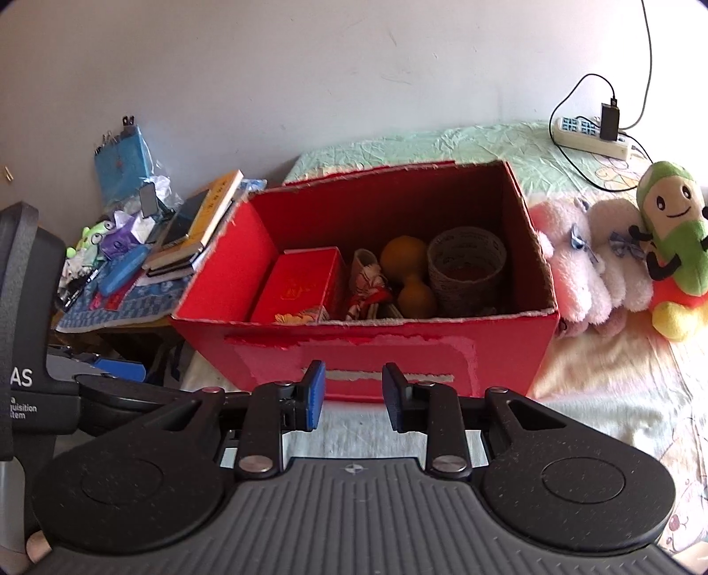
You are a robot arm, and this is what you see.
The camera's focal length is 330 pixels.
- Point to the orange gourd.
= (409,274)
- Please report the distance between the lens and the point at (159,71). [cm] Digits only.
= 49.7
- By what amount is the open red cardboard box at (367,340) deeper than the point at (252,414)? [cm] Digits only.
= 10.9
